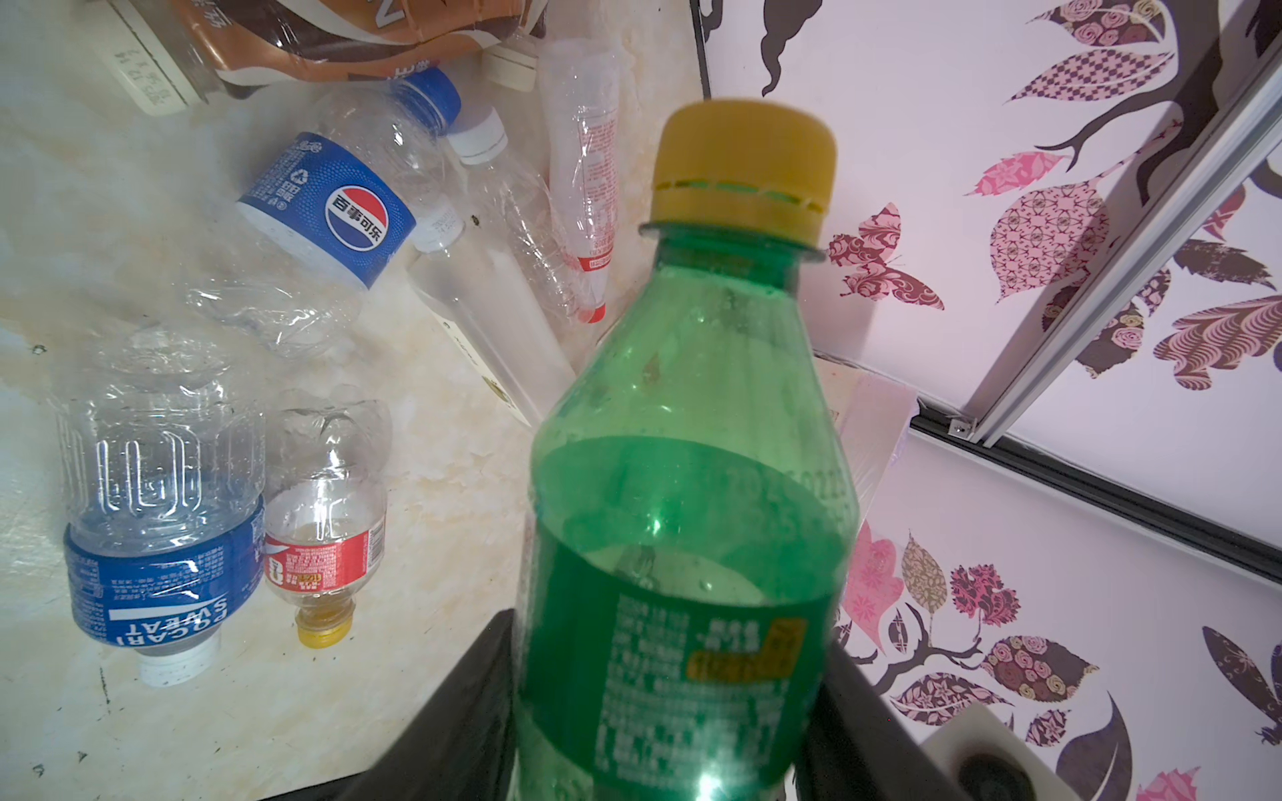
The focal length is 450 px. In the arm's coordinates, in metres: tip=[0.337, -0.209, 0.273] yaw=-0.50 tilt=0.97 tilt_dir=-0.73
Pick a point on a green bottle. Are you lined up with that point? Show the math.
Green bottle: at (692, 532)
Spot straight below the gripper: (186, 290)
Offset right in the image ≈ -0.003 m
Offset up in the image ≈ 0.046 m, after correcting for the viewing angle (in raw pixels, the point is below the landing spot)
Image right, in the arm's axes = (cos(yaw), sin(yaw)) = (cos(-0.50), sin(-0.50)) = (0.878, -0.479)
Image up, in the arm's axes = (-sin(yaw), cos(yaw)) = (0.479, 0.878)
Move = offset right * image right + offset up * image up = -0.003 * (0.878, -0.479) + 0.046 * (0.479, 0.878) = (0.019, 0.042) m
New position = tip + move = (0.337, -0.209) + (0.019, 0.042) = (0.356, -0.167) m
Distance to move = sqrt(0.019^2 + 0.042^2) = 0.046 m
Lined up (within 0.02 m)? 0.046 >= 0.02, so no
